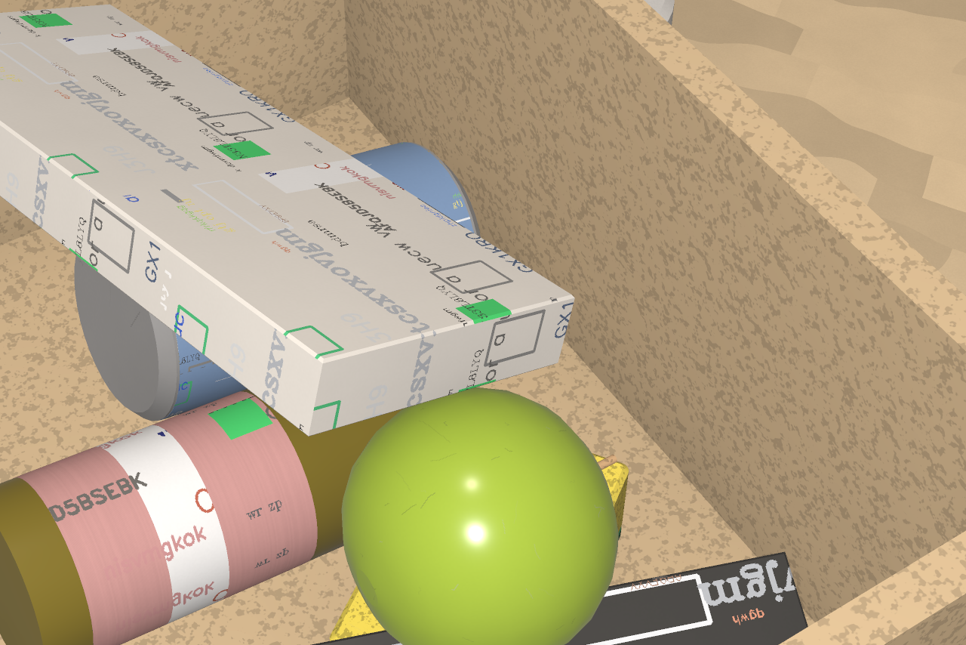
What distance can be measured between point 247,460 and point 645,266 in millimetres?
155

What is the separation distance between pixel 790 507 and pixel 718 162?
0.409 ft

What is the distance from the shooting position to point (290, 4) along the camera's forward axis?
740 mm

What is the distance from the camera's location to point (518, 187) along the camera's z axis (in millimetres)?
687

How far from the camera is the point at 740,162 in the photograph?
1.796 feet

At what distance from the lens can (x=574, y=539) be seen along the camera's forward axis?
1.573 ft

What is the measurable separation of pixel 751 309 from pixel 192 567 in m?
0.188

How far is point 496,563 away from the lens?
0.471 metres

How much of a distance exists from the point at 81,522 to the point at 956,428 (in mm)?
247

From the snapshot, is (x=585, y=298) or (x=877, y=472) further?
(x=585, y=298)

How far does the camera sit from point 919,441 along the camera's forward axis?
1.733 feet

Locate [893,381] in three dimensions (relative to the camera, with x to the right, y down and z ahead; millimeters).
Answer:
(116, 17, 527)

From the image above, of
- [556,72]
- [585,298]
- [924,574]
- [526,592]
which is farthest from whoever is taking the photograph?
[585,298]

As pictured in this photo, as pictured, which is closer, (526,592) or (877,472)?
(526,592)

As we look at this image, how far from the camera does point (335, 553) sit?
64.5 cm

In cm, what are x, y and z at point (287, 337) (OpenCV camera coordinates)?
(-4.9, 0.4, 46.4)

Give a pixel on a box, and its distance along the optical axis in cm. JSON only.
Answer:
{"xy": [255, 228], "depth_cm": 51.4}

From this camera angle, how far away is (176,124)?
0.567 meters
